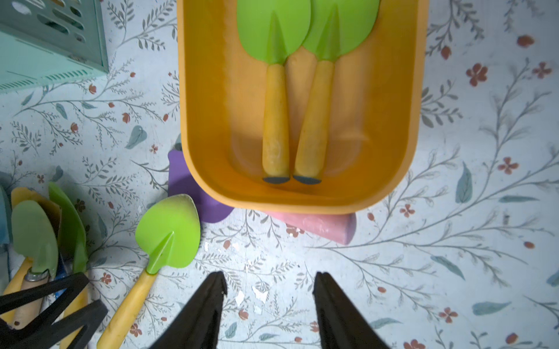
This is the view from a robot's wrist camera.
I'm aiming for the shovel seen at (167, 230): left or right from here?
a) left
b) right
a

How far would my fingertips travel in a straight line to get to the yellow handle seen at (313, 140)?
a) 22 cm
b) 11 cm
c) 46 cm
d) 95 cm
b

How far ahead of the fingertips, along the approach axis, is the shovel seen at (167, 230)?
a) 18 cm
b) 11 cm
b

